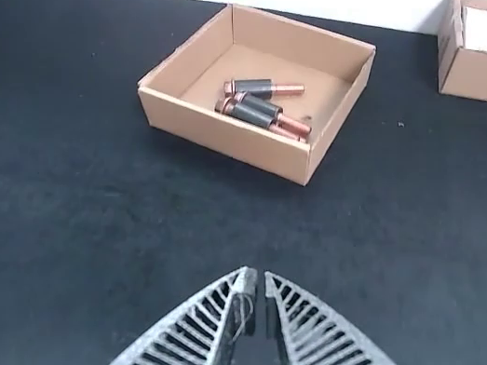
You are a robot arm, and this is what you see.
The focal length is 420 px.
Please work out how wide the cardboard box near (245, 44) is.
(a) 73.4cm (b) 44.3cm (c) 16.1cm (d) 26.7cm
(c) 16.1cm
